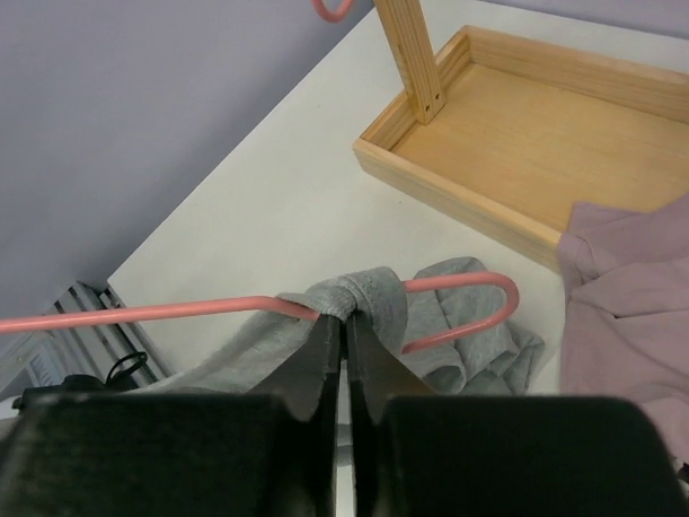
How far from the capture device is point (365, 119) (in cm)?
64.7

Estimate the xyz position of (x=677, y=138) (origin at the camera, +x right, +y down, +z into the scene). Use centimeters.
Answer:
(35.5, -12.8, 46.3)

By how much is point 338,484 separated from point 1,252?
2.248 feet

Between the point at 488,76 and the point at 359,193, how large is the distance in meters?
0.241

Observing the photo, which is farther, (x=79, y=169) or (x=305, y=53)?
(x=305, y=53)

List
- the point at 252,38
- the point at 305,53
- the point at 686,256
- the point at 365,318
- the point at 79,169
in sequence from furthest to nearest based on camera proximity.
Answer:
1. the point at 305,53
2. the point at 252,38
3. the point at 79,169
4. the point at 686,256
5. the point at 365,318

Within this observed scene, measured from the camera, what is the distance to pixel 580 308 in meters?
0.404

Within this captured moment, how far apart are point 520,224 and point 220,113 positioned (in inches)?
20.32

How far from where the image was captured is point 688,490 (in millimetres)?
310

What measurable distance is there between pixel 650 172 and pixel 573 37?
245mm

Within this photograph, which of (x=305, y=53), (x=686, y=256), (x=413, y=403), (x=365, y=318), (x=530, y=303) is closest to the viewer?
(x=413, y=403)

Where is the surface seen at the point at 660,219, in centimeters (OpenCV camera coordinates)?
(29.7, -3.7, 40.8)

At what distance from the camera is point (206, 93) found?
69.0 cm

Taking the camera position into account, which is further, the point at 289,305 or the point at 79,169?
the point at 79,169

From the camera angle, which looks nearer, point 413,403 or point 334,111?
point 413,403

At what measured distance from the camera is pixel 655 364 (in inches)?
13.97

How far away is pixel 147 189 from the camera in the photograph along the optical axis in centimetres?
69.9

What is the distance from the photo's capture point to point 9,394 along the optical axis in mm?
629

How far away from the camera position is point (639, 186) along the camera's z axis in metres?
0.452

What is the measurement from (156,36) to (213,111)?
0.137 m

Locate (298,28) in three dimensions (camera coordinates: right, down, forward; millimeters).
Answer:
(-78, -386, 742)

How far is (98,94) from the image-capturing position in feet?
1.926

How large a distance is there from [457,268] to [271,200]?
0.296 meters
